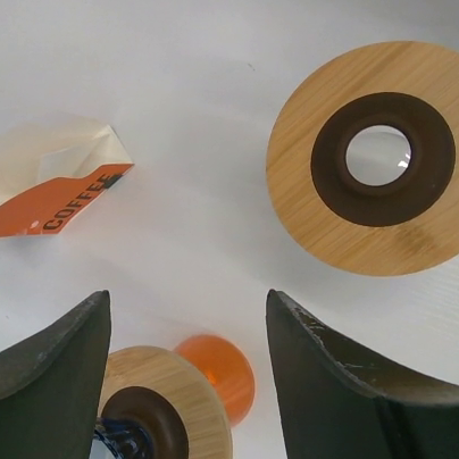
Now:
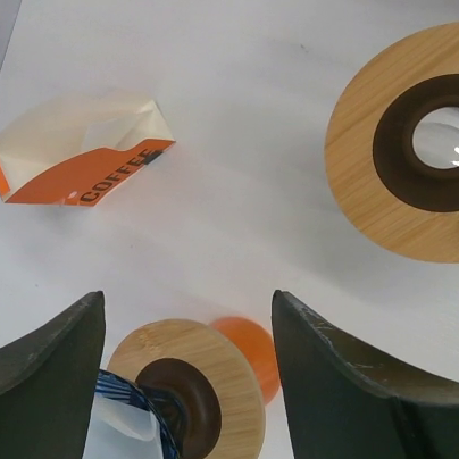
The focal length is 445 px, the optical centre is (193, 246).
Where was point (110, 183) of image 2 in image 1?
[72, 210]
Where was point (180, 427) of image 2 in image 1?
[146, 457]
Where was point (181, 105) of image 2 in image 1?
[136, 128]
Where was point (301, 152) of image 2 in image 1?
[256, 168]
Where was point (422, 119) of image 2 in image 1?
[353, 138]
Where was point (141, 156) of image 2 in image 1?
[100, 181]
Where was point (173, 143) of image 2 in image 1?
[132, 166]
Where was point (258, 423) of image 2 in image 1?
[224, 445]
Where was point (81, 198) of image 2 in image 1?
[43, 227]
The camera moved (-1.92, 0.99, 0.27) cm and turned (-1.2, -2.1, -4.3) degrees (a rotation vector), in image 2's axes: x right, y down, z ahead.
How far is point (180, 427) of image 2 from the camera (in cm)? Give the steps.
In image 1: (146, 457)
Lens distortion: small
Corrected for the turn = (146, 457) rotated by (1.2, 2.1, 4.3) degrees = (148, 441)
Shift in x = 148 - 180 = -32 px
Pixels from centre = 148 - 193 = -45 px
Depth = (focal length * move right - pixels from centre * move ahead) / shift = (445 * (-1.92) - (-45) * 0.27) / (-32) = (-854.4 - (-12.15)) / (-32) = -842.25 / (-32) = 26.3 cm
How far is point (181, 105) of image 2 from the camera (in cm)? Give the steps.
In image 1: (136, 128)
Lens distortion: small
Corrected for the turn = (136, 128) rotated by (1.2, 2.1, 4.3) degrees = (162, 115)
Shift in x = 162 - 181 = -19 px
Pixels from centre = 162 - 193 = -31 px
Depth = (focal length * move right - pixels from centre * move ahead) / shift = (445 * (-1.92) - (-31) * 0.27) / (-19) = (-854.4 - (-8.37)) / (-19) = -846.03 / (-19) = 44.5 cm
